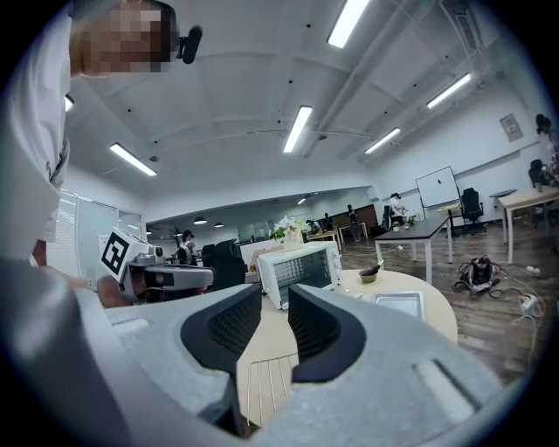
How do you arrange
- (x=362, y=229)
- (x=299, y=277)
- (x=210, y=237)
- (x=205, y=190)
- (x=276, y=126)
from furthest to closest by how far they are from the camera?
(x=362, y=229)
(x=210, y=237)
(x=205, y=190)
(x=276, y=126)
(x=299, y=277)

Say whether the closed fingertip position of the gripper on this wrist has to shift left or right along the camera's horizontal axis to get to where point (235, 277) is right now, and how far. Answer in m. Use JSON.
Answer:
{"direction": "left", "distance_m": 0.290}

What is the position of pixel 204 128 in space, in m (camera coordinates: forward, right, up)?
(2.358, -1.600, 2.021)

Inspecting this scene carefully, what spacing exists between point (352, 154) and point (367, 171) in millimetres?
1301

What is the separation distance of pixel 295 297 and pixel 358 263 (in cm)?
324.5

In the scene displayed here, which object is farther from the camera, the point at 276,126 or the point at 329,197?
the point at 329,197

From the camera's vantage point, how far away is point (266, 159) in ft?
12.075

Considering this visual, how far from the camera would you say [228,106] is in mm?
2014

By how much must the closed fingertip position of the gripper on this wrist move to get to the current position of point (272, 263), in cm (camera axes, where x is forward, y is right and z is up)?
(49.3, -1.7, -14.9)

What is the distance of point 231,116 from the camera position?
7.472 feet

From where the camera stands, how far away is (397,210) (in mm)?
3096

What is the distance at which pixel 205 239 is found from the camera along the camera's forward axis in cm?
411.5

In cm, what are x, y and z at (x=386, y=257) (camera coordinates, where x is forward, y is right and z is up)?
(243.6, 247.6, -84.2)

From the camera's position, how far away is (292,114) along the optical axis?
252.0cm

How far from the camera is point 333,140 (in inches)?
133.85

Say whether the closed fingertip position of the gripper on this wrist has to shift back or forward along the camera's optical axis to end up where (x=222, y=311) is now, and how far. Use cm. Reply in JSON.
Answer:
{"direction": "back", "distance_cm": 4.7}

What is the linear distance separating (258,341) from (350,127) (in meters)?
4.359

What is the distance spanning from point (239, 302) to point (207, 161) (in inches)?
164.05

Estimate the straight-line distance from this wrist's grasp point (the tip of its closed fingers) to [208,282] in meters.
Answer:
0.123

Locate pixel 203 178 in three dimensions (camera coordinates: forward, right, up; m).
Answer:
(3.268, -2.040, 1.144)

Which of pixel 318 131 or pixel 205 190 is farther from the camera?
pixel 205 190

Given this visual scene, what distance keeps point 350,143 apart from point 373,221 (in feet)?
10.319

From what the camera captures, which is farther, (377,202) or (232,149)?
(377,202)

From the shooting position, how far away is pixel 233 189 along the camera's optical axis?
344.3 centimetres

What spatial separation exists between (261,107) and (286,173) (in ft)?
6.287

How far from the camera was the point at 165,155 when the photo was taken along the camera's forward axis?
2.580m

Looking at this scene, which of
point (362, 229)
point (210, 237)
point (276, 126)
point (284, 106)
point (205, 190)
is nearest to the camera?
point (284, 106)
